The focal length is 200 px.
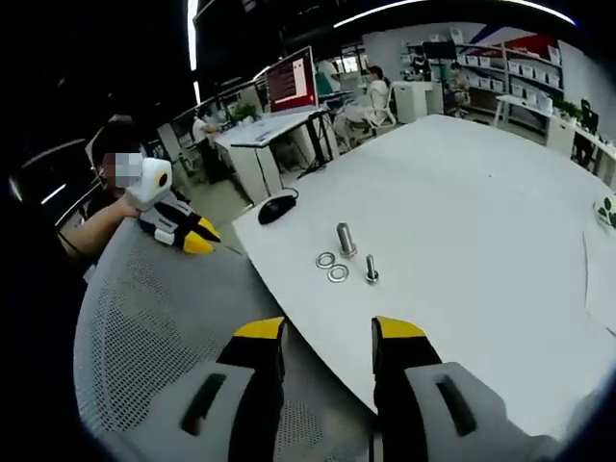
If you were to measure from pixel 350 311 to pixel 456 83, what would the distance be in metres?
4.08

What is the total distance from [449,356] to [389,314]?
4.33 inches

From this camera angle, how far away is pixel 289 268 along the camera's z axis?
380 mm

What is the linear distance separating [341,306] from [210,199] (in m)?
3.12

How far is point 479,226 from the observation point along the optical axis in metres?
0.30

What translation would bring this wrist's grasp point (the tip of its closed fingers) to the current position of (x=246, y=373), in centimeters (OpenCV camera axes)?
(-3.7, -0.3, -7.0)

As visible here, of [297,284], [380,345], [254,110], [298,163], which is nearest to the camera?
[380,345]

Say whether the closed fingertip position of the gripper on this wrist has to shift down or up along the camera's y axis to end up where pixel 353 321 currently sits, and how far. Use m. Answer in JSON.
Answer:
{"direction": "down", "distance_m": 0.074}

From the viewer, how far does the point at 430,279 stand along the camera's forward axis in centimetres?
27.2

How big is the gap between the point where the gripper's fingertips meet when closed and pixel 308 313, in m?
0.19

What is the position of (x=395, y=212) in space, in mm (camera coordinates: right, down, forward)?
(161, -40, 403)

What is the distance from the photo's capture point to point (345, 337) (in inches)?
10.02

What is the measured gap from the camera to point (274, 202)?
1.713ft

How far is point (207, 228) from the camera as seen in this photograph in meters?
0.29

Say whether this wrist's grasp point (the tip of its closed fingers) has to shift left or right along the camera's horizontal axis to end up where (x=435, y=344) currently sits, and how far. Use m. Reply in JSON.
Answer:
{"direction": "right", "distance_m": 0.142}

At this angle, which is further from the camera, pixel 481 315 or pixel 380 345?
pixel 481 315

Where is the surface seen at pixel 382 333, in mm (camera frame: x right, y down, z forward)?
(29, 46, 80)

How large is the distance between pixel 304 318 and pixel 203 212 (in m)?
2.82

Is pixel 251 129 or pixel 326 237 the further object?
pixel 251 129

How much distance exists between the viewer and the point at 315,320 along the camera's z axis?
0.29 meters

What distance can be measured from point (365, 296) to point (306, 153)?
2.17m

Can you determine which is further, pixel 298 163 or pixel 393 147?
pixel 298 163

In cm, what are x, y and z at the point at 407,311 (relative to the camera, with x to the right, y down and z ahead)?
(12.7, 11.3, 25.2)

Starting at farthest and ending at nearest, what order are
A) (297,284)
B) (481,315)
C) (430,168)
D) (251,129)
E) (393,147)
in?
(251,129), (393,147), (430,168), (297,284), (481,315)

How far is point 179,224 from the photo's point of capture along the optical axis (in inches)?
10.40

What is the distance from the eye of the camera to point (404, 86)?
2273 millimetres

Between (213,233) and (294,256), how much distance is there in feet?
0.54
